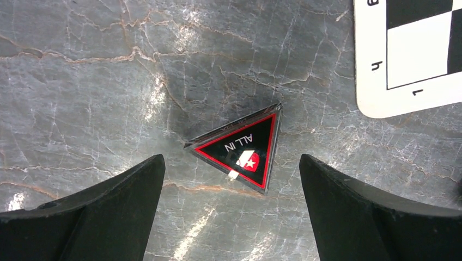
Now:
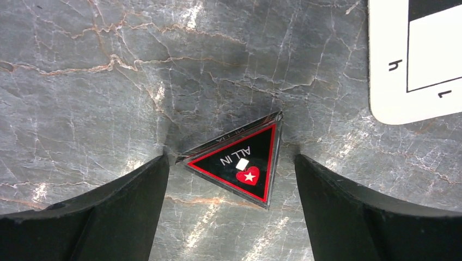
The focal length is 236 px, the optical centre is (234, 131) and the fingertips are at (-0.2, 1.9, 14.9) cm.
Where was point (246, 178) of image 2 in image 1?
[247, 164]
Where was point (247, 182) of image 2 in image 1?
[248, 168]
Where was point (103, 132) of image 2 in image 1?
[118, 118]
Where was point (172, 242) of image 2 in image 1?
[173, 230]
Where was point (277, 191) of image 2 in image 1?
[274, 179]
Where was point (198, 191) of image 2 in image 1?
[201, 178]
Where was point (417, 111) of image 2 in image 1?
[395, 106]
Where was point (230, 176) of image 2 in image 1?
[233, 163]
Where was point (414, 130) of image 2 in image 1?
[394, 124]
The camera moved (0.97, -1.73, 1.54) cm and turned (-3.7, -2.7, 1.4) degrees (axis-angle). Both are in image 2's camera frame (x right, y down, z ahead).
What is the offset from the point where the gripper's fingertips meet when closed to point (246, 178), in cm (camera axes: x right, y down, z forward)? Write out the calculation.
In image 1: (247, 164)
Lens distortion: small
Without the rotation = (247, 164) rotated by (3.7, 2.7, -1.4) degrees = (259, 148)
Disparity in y = 148 - 178 = -30 px
Pixels from centre = 148 - 131 = 17 px
Depth = (focal length * move down - pixels from centre * move ahead) / disparity = (236 * (-1.73) - 17 * 1.54) / (-30) = (-408.28 - 26.18) / (-30) = -434.46 / (-30) = 14.5 cm
Right of the camera = (x - centre x) * depth / focal length = (246 - 234) * 14.5 / 236 = 0.7 cm
Down from the camera = (y - centre y) * depth / focal length = (178 - 131) * 14.5 / 236 = 2.9 cm
From the fingertips = (right, down, depth) - fingertips = (0.7, 2.9, 14.5) - (-0.2, 1.9, 14.9) = (0.9, 1.0, -0.4) cm
Would closing now pinch that exact spot? yes
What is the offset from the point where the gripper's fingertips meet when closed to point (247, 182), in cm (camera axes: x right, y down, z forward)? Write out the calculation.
In image 1: (248, 168)
Lens distortion: small
Without the rotation = (248, 168) rotated by (3.7, 2.7, -1.4) degrees = (260, 152)
Disparity in y = 152 - 182 = -30 px
Pixels from centre = 152 - 131 = 21 px
Depth = (focal length * move down - pixels from centre * move ahead) / disparity = (236 * (-1.73) - 21 * 1.54) / (-30) = (-408.28 - 32.34) / (-30) = -440.62 / (-30) = 14.7 cm
Right of the camera = (x - centre x) * depth / focal length = (247 - 234) * 14.7 / 236 = 0.8 cm
Down from the camera = (y - centre y) * depth / focal length = (182 - 131) * 14.7 / 236 = 3.2 cm
From the fingertips = (right, down, depth) - fingertips = (0.8, 3.2, 14.7) - (-0.2, 1.9, 14.9) = (1.0, 1.3, -0.2) cm
Would closing now pinch that exact spot? yes
